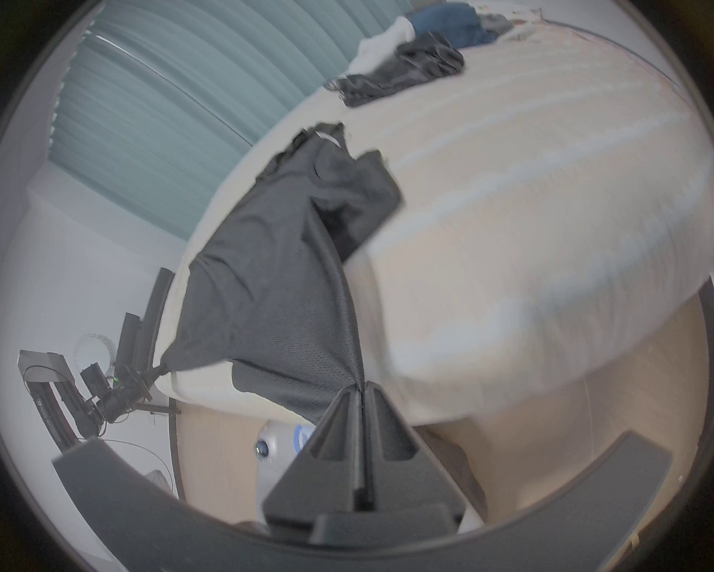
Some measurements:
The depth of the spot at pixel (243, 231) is 286mm.
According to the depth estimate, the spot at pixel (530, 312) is 71mm from the camera.
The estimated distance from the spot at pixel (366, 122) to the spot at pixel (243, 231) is 256mm.
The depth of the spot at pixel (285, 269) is 169mm.
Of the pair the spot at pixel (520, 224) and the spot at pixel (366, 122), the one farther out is the spot at pixel (366, 122).
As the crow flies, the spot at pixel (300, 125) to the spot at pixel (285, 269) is 550mm.
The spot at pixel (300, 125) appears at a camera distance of 454mm.
